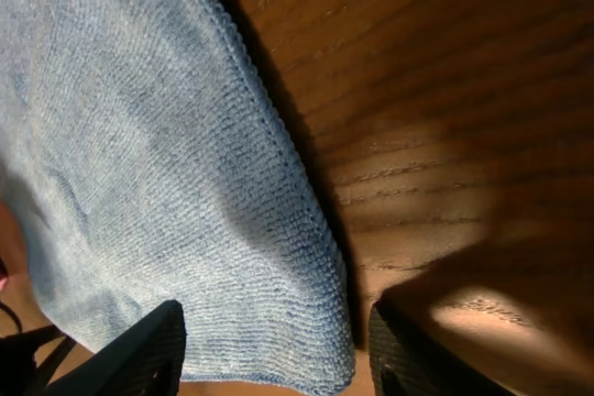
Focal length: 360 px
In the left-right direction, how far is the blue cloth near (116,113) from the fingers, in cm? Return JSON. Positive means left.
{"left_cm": 6.3}
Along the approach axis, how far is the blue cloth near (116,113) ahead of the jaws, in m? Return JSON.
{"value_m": 0.069}
